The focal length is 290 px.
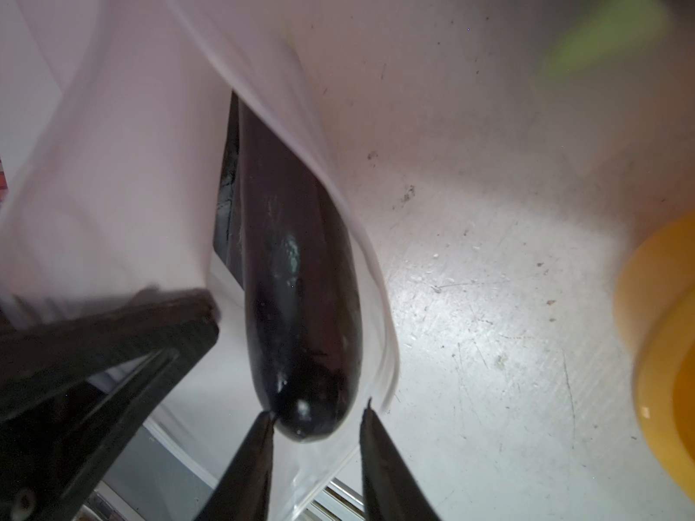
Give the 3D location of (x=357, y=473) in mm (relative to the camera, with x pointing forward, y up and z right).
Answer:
(260, -176, 8)

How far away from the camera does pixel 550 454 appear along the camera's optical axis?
0.19 meters

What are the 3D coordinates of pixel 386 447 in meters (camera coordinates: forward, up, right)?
(0.076, -0.045, 0.010)

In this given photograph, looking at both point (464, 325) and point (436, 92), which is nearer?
point (436, 92)

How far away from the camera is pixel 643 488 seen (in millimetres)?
180

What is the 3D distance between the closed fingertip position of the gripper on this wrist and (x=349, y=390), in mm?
16

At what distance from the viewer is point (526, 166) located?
0.15 m

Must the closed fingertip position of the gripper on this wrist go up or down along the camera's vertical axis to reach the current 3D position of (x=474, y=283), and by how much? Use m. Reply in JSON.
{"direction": "up", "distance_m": 0.038}

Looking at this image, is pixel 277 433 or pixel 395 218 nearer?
pixel 395 218

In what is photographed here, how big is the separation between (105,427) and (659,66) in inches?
9.07

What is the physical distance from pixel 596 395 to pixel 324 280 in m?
0.17

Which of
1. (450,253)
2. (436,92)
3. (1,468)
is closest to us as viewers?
(1,468)

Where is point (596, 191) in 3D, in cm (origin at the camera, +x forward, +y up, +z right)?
(14.5, 2.9, 11.2)

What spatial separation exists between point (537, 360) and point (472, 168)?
108 mm

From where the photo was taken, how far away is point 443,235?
17.4cm

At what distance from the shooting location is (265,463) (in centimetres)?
7.7

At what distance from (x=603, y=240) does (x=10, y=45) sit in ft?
1.70

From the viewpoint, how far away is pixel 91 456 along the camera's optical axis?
0.255ft

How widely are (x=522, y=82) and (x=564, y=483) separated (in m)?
0.22

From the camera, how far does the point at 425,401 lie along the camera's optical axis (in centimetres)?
21.4

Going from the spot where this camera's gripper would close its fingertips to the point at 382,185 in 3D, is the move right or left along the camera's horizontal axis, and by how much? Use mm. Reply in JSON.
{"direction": "right", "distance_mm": 29}

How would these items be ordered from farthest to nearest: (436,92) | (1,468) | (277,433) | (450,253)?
(277,433), (450,253), (436,92), (1,468)

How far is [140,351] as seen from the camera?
0.243ft

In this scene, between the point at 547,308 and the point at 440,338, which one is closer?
the point at 547,308

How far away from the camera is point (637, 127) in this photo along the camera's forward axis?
0.13 metres

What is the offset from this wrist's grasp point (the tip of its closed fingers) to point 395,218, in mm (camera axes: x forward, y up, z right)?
(86, 74, 37)

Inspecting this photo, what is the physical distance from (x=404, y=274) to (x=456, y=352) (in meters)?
0.06
